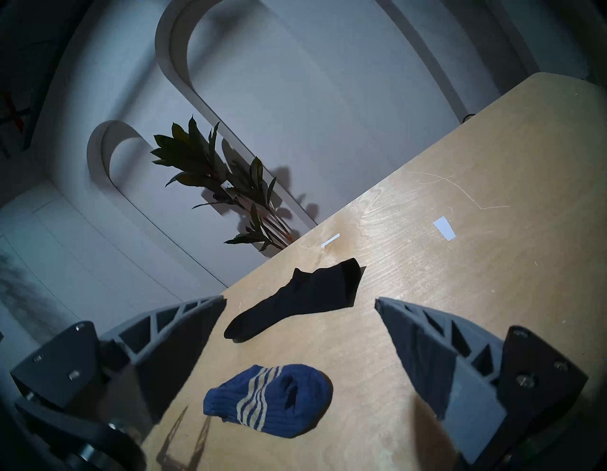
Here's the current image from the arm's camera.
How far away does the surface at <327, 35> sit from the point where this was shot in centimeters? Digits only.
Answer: 121.3
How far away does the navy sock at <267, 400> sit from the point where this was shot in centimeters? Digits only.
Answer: 23.8
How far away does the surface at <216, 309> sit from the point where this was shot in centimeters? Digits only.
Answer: 10.1
